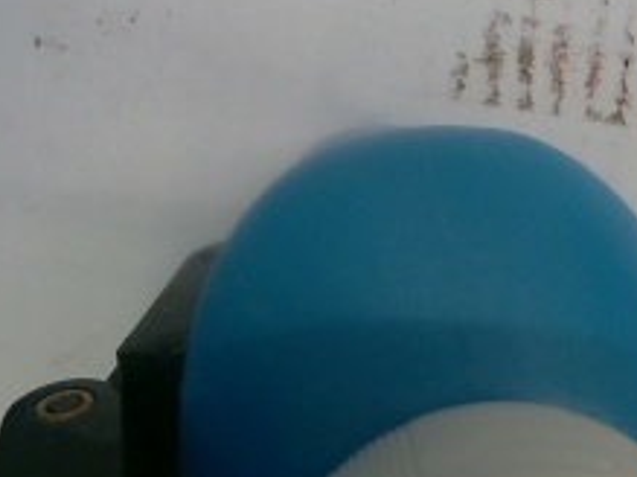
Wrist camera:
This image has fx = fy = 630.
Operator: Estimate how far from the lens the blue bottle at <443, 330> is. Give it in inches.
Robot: 2.7 in
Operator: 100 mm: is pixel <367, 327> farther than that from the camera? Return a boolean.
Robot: false
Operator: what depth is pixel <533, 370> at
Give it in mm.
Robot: 66 mm
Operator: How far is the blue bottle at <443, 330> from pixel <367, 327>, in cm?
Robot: 0.8 cm
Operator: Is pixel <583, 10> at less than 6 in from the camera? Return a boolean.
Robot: false
